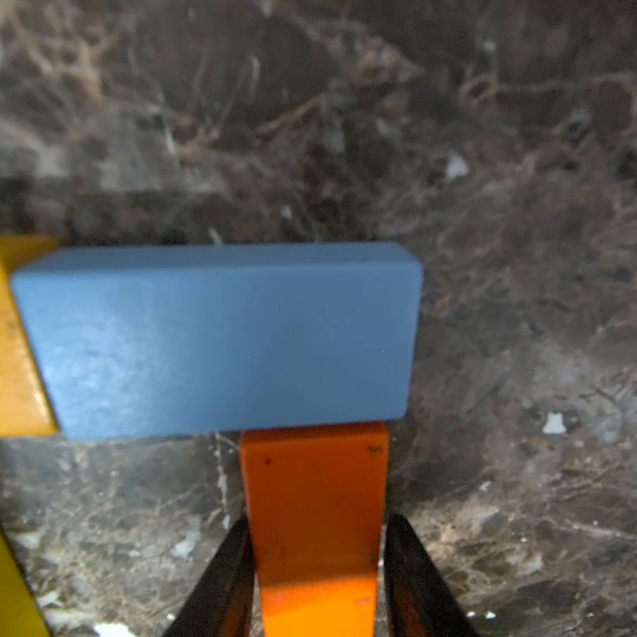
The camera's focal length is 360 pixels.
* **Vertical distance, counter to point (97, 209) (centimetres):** 0
